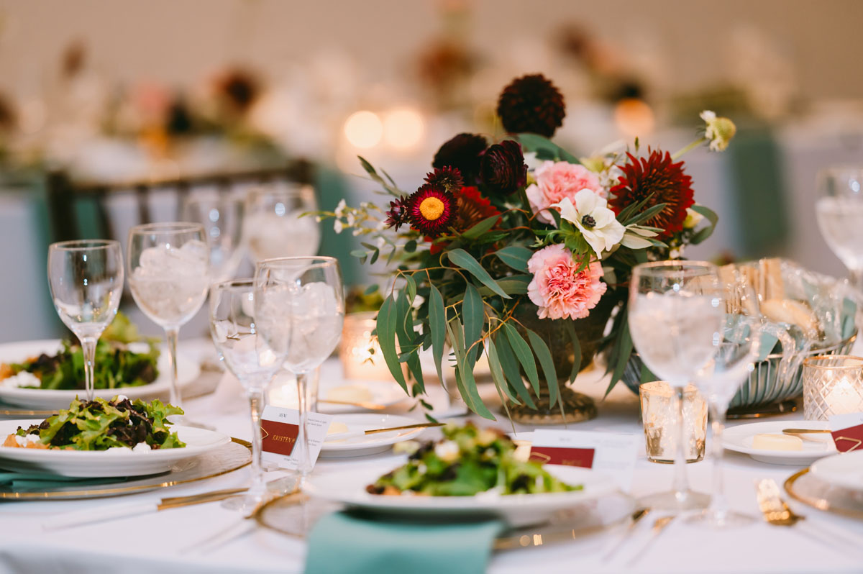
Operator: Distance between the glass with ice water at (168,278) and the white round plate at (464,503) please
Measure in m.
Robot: 0.529 meters or so.
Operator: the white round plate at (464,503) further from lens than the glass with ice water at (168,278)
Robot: no
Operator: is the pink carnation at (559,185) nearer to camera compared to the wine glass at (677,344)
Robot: no
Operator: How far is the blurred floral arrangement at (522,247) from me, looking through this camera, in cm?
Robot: The blurred floral arrangement at (522,247) sits about 137.0 centimeters away.
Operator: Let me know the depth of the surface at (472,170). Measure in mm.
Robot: Its depth is about 1422 millimeters.
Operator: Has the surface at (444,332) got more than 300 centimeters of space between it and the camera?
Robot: no
